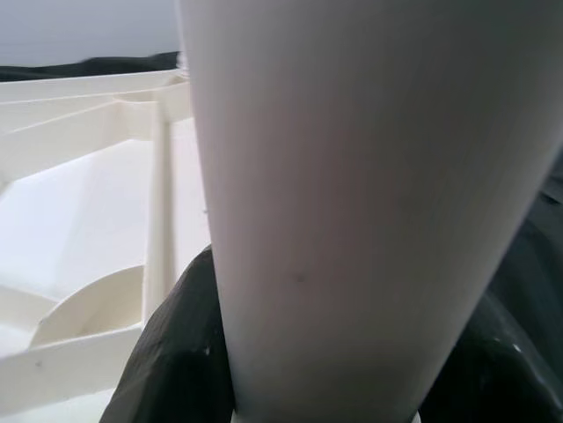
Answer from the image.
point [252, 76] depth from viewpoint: 45 millimetres
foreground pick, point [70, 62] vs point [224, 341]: Point [224, 341]
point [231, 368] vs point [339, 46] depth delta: 20 millimetres
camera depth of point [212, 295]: 61 millimetres
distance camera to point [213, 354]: 57 millimetres
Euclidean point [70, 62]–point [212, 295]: 473 millimetres
